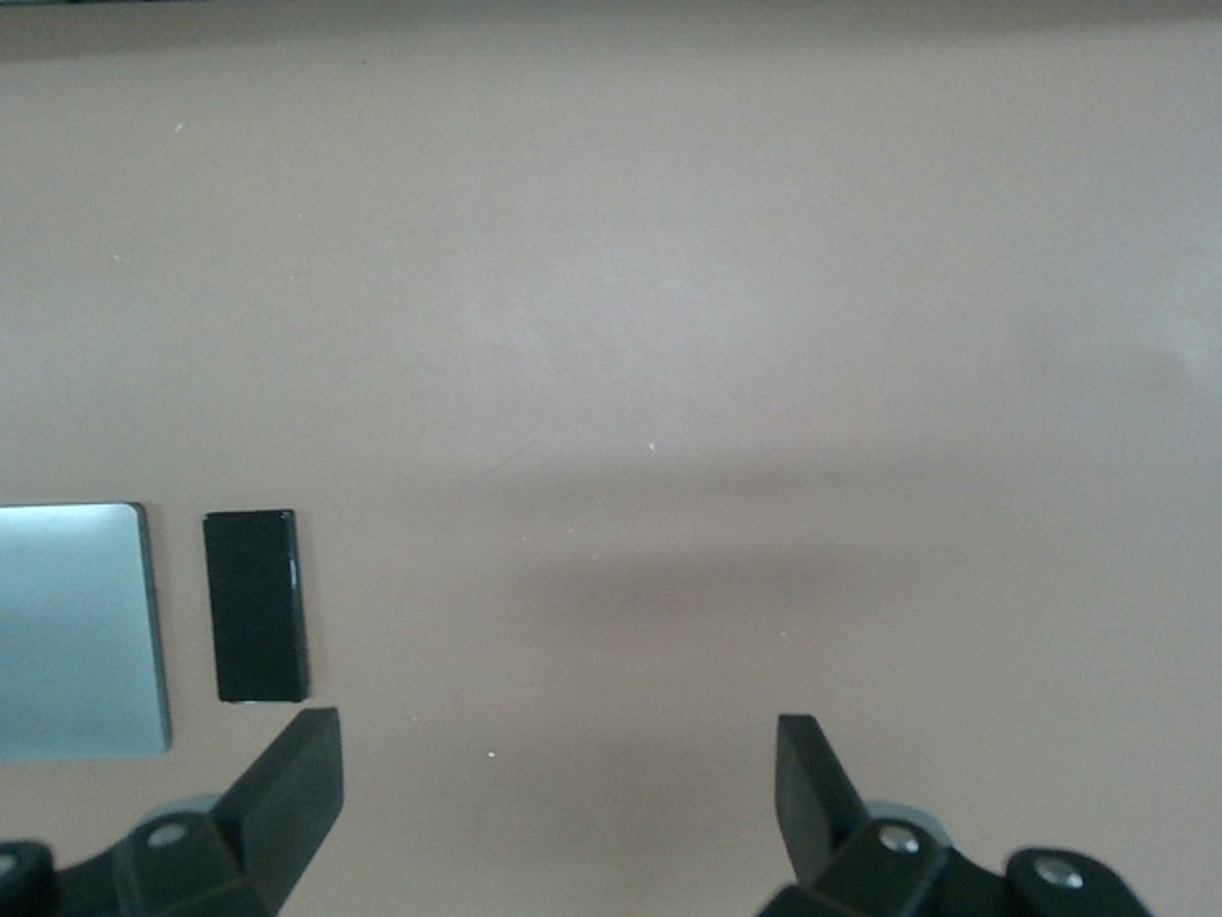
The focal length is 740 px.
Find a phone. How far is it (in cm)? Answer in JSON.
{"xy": [258, 604], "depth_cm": 58.8}
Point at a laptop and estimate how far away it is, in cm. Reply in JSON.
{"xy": [75, 627], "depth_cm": 59.2}
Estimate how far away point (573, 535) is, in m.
0.580
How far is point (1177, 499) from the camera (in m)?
0.562
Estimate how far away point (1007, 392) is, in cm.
55.7
